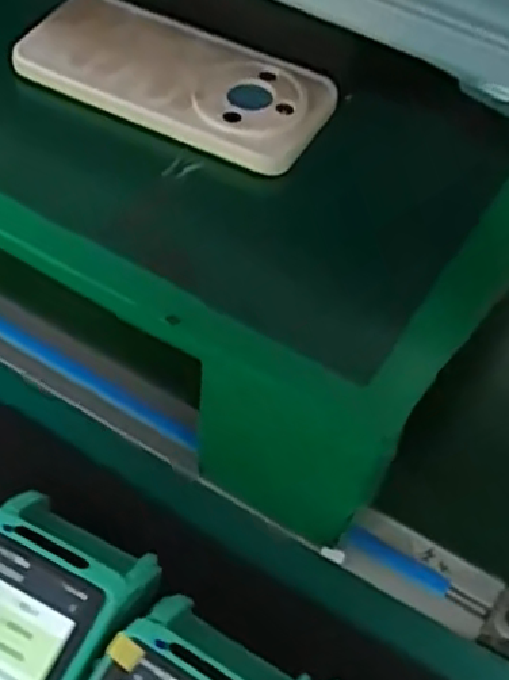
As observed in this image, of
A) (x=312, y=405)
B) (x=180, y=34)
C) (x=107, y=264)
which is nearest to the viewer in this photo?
(x=312, y=405)

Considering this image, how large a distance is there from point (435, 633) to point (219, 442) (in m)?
0.144

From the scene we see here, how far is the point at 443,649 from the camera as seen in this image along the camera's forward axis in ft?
1.405

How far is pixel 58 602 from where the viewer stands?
0.349 meters

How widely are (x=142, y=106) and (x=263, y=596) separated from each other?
0.264 meters

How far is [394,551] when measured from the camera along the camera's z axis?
0.454 meters

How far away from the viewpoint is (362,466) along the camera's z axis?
1.321 ft

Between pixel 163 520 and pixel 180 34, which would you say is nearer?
pixel 163 520

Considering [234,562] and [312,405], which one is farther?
[234,562]

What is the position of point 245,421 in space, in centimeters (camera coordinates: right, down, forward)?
(-0.4, 3.8, 40.4)

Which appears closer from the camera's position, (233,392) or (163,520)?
(233,392)

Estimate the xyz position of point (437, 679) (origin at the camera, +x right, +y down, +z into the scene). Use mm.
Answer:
(91, 166, 422)

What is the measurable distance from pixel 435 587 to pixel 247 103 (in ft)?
0.878

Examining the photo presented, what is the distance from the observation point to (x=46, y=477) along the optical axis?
0.462 m

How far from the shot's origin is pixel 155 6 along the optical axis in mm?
536

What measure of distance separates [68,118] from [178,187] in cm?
8.9

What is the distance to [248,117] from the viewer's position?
1.555ft

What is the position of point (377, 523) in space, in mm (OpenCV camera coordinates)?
(65, 97, 463)

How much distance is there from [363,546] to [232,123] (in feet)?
0.744

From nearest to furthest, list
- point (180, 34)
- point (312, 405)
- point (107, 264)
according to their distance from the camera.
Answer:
point (312, 405)
point (107, 264)
point (180, 34)

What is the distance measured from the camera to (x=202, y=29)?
0.522 meters

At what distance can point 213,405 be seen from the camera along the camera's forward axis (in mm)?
409

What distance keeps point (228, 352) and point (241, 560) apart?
0.125 m
